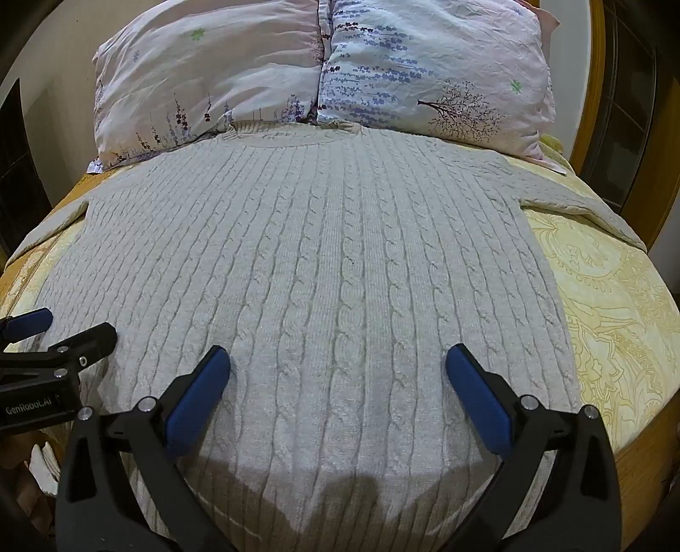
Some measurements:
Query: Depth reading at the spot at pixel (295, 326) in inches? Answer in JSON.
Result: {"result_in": 4.7}
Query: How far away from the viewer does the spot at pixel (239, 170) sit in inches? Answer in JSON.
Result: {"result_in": 10.0}
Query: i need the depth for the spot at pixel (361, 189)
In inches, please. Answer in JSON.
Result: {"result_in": 8.5}
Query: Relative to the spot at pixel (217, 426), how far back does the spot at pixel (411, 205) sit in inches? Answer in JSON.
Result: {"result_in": 4.4}
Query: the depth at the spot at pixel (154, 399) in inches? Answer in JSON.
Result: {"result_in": 2.4}
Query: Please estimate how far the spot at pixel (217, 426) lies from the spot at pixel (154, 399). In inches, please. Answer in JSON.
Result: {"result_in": 1.4}
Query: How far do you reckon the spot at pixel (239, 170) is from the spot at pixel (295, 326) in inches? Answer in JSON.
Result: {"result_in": 8.5}
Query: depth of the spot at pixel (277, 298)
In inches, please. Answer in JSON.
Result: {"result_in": 5.2}
